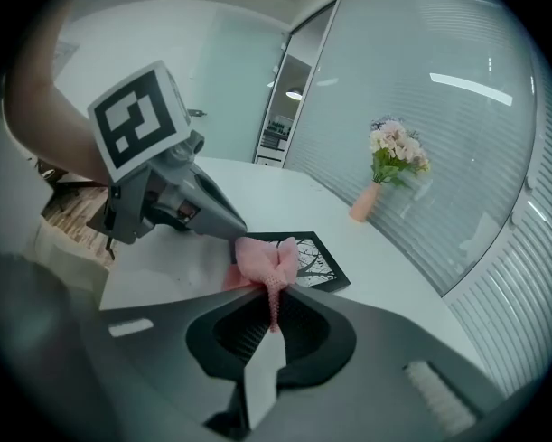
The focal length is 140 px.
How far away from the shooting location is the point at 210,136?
137.3 centimetres

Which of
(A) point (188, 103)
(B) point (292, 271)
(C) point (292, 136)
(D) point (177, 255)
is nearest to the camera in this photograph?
(B) point (292, 271)

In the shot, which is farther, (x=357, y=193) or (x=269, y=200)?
(x=357, y=193)

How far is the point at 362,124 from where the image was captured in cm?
41.8

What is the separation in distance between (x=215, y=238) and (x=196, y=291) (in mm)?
81

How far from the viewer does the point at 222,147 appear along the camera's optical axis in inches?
59.53

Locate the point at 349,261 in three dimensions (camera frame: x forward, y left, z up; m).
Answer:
(0.226, -0.132, -0.074)

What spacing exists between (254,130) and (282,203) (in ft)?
5.438

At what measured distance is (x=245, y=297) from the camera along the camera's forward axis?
79mm

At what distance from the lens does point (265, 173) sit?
501mm

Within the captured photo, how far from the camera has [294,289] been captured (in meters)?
0.091

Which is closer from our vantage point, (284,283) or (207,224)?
(284,283)

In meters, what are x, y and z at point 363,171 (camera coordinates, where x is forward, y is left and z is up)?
(0.449, -0.335, 0.187)

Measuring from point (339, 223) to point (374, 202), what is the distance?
0.139 meters

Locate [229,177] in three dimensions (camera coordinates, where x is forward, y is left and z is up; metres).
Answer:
(0.374, 0.134, 0.126)

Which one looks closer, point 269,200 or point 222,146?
point 269,200

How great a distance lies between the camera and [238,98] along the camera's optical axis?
1.224 m

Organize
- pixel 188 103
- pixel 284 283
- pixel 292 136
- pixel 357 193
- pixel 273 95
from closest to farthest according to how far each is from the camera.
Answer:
pixel 284 283 < pixel 357 193 < pixel 292 136 < pixel 188 103 < pixel 273 95

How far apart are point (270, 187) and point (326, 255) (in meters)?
0.263

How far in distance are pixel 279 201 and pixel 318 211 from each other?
0.364 ft

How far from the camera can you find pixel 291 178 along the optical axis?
1.785ft

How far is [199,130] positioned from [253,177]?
4.918 ft

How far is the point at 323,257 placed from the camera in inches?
8.10
